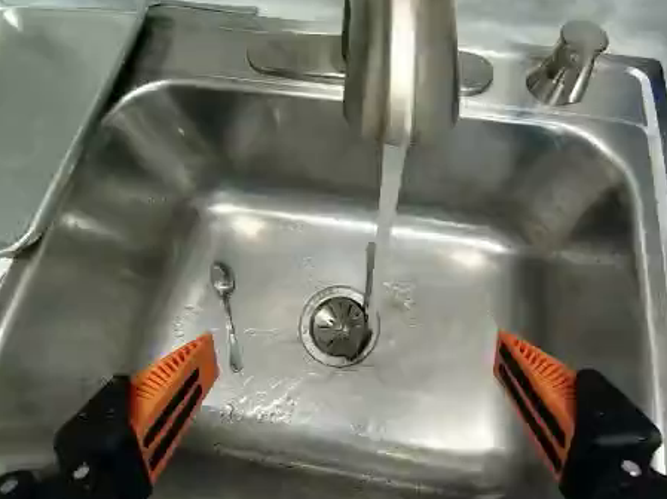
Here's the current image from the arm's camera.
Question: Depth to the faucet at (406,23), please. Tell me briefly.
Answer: 140 mm, roughly.

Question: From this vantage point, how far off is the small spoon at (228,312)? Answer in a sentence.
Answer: It's about 521 mm away.

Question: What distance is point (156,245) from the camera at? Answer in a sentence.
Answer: The depth is 479 mm.

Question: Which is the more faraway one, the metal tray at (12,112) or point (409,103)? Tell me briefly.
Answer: The metal tray at (12,112).

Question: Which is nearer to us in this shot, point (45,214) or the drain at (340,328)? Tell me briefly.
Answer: Going with point (45,214).

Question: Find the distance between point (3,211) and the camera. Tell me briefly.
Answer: Roughly 346 mm from the viewpoint.

